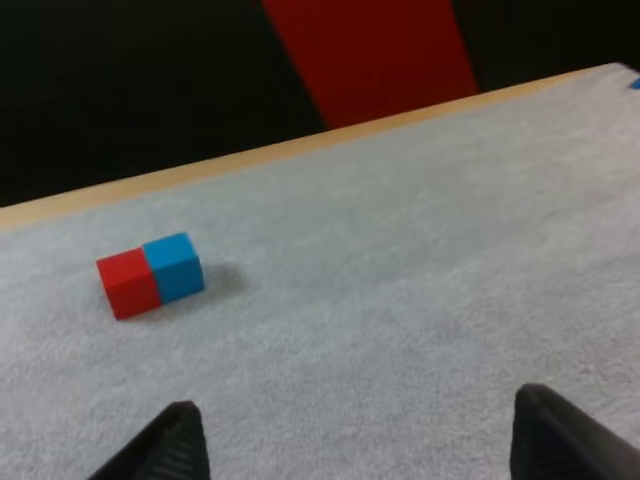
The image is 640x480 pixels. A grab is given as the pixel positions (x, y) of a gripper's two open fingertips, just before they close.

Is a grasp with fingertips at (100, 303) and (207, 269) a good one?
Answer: Yes

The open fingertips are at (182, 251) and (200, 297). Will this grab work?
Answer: Yes

